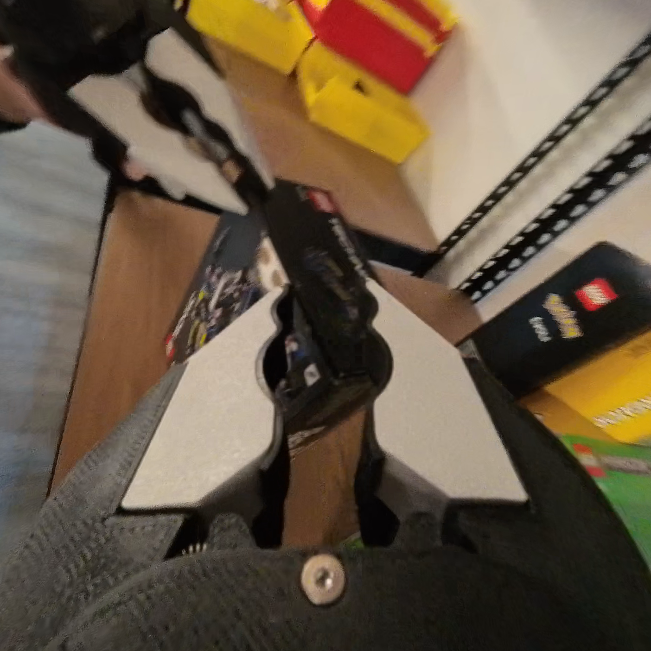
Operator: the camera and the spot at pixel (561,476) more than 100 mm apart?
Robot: no
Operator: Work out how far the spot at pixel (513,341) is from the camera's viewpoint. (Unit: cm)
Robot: 33.8 cm
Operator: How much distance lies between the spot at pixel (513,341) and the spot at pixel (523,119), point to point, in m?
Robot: 0.560 m
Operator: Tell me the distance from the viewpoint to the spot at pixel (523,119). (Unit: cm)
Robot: 68.1 cm
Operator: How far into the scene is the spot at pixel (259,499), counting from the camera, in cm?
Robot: 7.3 cm
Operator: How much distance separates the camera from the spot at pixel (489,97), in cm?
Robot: 75.5 cm
